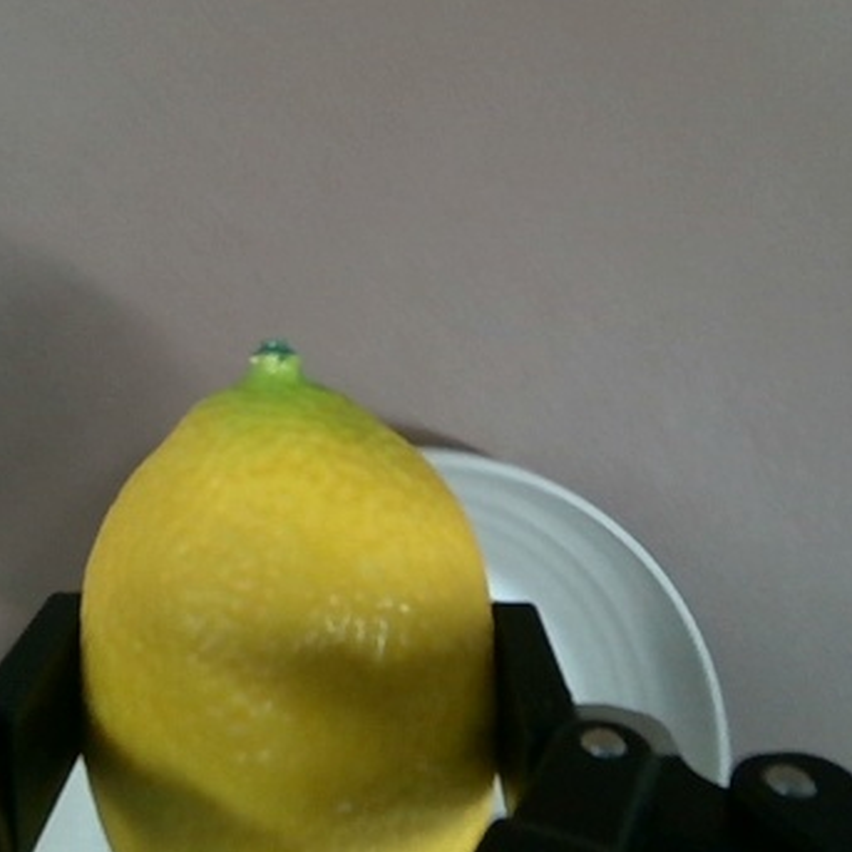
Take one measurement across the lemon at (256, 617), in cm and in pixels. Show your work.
True size ≈ 5.8 cm
Edges: (83, 617), (490, 617)
Size in the image = 490 − 83 = 407 px
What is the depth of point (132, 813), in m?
0.126
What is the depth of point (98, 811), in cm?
13.5
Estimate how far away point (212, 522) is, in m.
0.130
